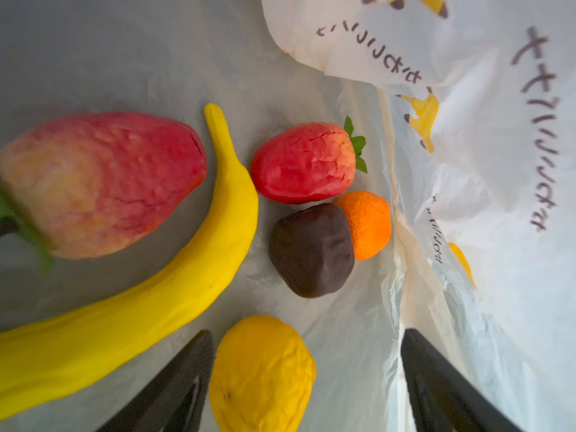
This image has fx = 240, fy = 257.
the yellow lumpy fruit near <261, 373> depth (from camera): 0.13 metres
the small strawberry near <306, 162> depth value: 0.15 metres
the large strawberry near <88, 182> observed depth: 0.09 metres
